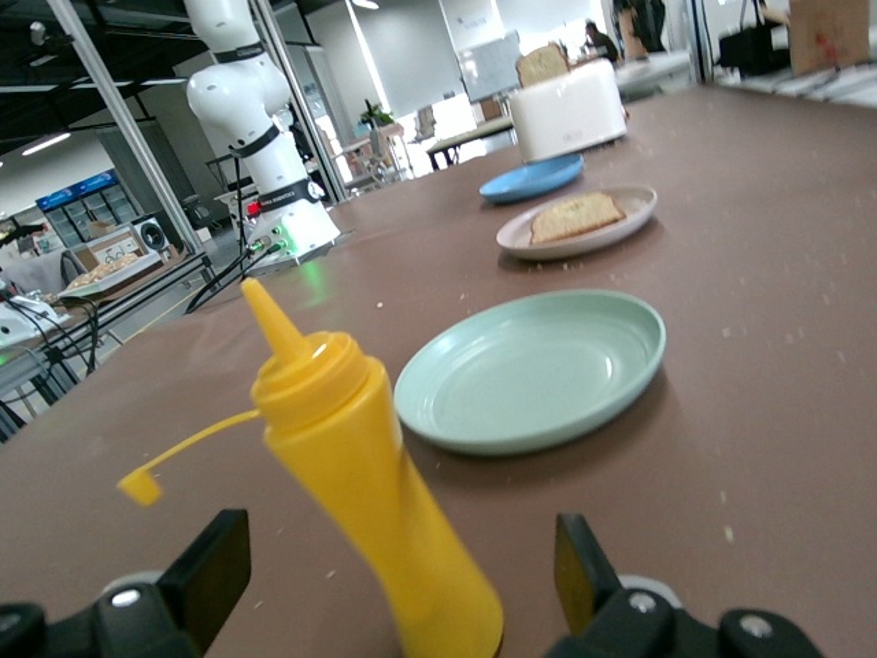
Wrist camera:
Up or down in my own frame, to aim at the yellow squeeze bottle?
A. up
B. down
A.
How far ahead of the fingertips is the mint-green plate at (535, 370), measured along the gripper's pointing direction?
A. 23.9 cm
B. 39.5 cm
A.
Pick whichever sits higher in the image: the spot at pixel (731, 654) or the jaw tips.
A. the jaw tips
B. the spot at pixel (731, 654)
A.
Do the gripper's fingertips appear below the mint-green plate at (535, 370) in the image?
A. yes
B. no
A.
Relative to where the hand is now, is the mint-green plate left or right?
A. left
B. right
B.
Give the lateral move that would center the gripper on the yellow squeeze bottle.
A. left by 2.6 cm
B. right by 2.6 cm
A.
